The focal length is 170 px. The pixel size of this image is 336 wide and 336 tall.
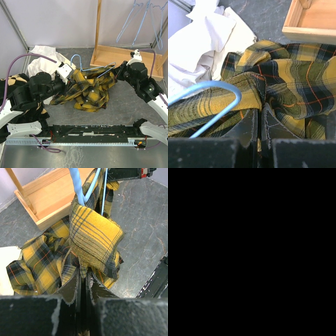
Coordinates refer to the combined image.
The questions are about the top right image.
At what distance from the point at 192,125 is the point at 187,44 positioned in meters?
0.474

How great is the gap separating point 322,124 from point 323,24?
25.9 cm

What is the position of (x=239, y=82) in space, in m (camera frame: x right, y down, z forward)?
(-0.011, -0.001, 0.153)

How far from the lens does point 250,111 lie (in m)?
0.119

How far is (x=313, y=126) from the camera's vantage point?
36.7 cm

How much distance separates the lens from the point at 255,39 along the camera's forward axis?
554mm

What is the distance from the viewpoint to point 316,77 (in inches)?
12.42

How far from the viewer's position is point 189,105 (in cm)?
16.2

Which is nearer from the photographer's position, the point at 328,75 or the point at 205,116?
the point at 205,116

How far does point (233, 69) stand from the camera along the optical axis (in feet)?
1.733

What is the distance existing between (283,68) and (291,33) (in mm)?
187

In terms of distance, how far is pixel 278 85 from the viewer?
0.274 meters

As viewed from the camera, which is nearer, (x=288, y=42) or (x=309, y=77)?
(x=309, y=77)

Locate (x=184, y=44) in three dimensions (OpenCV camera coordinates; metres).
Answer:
(-0.224, -0.132, 0.578)

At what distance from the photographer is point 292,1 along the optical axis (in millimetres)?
451

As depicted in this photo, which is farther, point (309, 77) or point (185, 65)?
point (185, 65)
